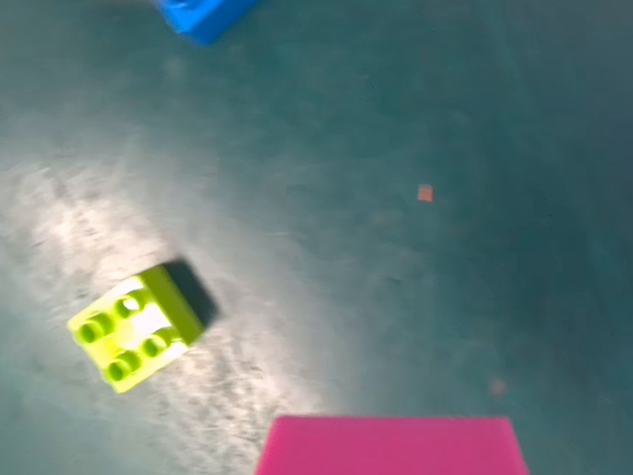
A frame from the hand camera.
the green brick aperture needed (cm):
4.0
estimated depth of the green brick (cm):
18.3
